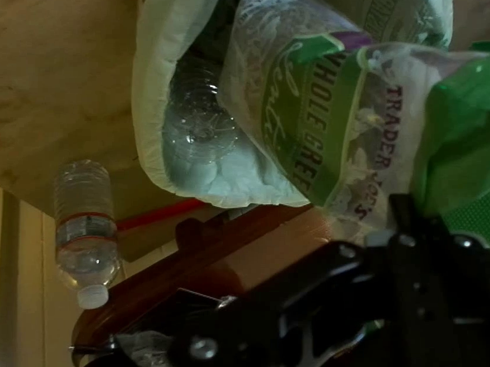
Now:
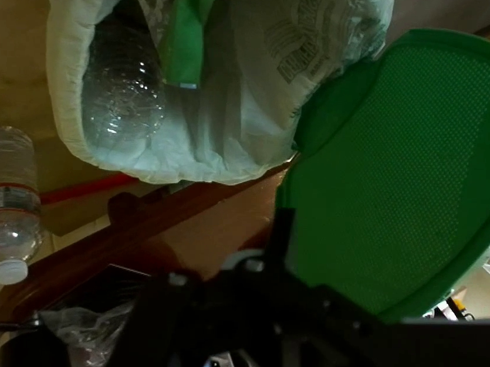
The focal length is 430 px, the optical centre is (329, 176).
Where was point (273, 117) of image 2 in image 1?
hidden
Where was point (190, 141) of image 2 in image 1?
[258, 166]
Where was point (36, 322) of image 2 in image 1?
[112, 346]
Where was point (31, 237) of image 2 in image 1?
[111, 263]
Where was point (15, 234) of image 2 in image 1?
[96, 261]
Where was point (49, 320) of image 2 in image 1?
[124, 343]
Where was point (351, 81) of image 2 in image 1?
hidden
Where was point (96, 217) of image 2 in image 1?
[162, 243]
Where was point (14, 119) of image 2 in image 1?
[92, 153]
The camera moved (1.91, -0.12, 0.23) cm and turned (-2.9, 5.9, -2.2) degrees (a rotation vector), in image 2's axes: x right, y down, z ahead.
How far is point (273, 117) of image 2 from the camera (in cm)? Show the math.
Same point in image 1: hidden, so can't triangulate
Depth by eye ≈ 38.7 cm
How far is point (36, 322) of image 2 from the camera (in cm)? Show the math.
Same point in image 1: (112, 346)
Lens distortion: small
Without the rotation = (112, 346) rotated by (2.9, -5.9, 2.2) degrees = (52, 321)
Disparity in x = 52 − 36 = 16 px
Pixels from centre = 52 − 329 = -277 px
Depth = (focal length × move right − pixels from centre × move ahead) ÷ disparity = (430 × 1.91 − (-277) × 0.23) ÷ 16 = (821.3 − (-63.71)) ÷ 16 = 885.01 ÷ 16 = 55.3 cm
